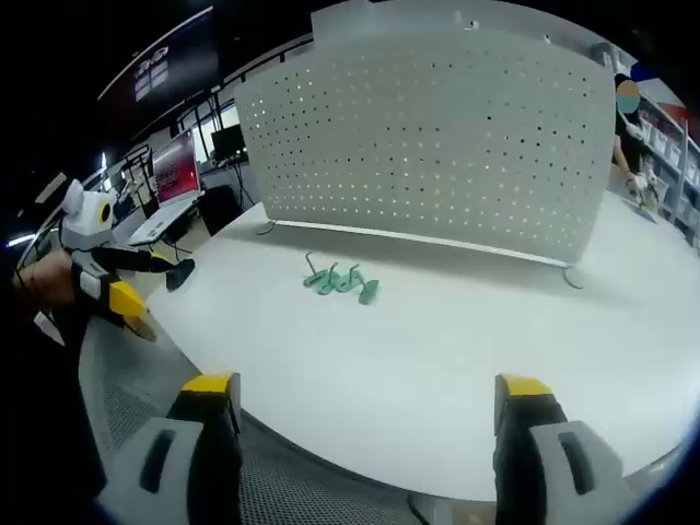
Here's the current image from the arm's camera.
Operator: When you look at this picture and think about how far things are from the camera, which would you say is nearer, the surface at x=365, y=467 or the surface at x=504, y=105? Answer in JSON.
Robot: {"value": "surface at x=365, y=467"}
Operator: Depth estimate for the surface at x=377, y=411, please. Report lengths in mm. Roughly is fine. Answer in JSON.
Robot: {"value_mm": 204}
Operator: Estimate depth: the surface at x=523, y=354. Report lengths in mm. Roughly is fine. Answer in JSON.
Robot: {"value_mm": 219}
